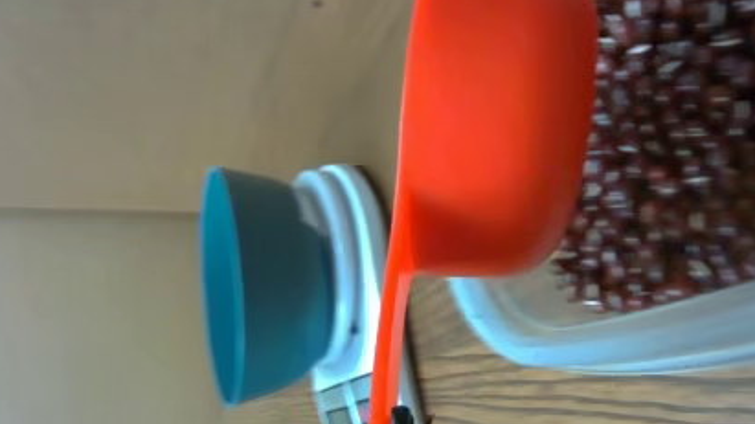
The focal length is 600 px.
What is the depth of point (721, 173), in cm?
14.7
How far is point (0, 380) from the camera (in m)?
1.012
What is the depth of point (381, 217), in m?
0.395
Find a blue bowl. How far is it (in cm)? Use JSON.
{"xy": [265, 252], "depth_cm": 35.3}
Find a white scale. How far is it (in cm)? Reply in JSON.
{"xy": [335, 193], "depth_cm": 39.9}
